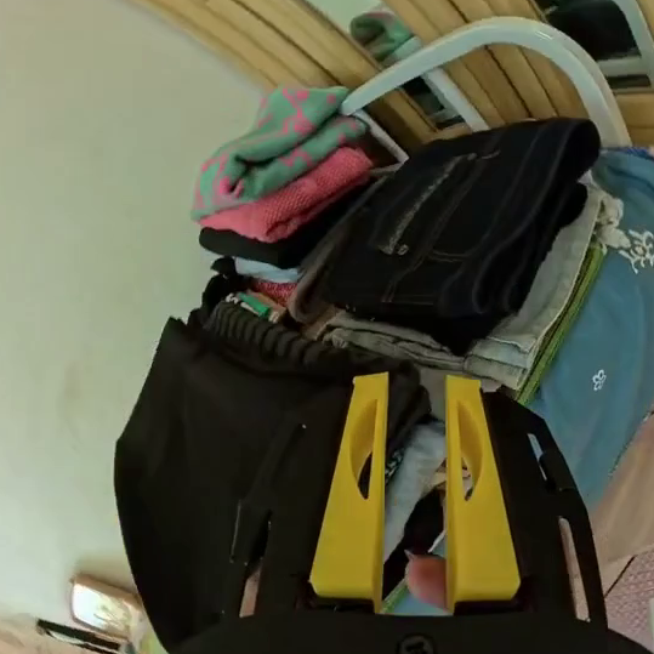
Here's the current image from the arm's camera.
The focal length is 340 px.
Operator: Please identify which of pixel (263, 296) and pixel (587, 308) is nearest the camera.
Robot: Pixel (587, 308)
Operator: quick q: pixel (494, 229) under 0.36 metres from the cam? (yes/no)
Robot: Yes
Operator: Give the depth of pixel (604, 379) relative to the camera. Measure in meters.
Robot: 0.224 metres
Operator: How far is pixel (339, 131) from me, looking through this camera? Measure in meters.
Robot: 0.499 metres
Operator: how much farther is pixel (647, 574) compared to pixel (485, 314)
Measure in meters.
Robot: 0.041 metres
